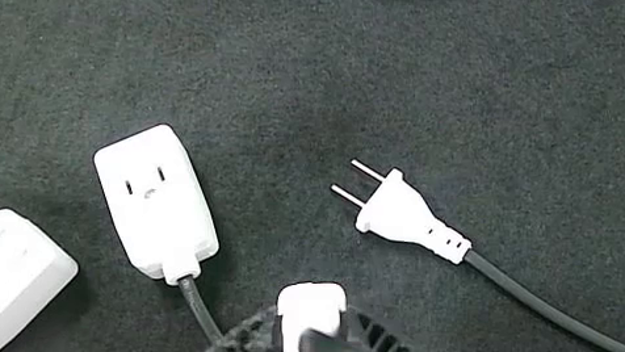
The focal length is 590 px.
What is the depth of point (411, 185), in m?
0.22
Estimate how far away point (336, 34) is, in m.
0.25
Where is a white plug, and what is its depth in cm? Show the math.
Pixel: (159, 210)
Endpoints: (114, 225), (201, 191)
Size in the image = √((201 - 114)² + (225 - 191)²) = 93 px
Actual size ≈ 3.2 cm
Depth = focal length · actual size / size in the image = 590 · 3.2 / 93 = 20.3 cm
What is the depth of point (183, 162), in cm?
21.0
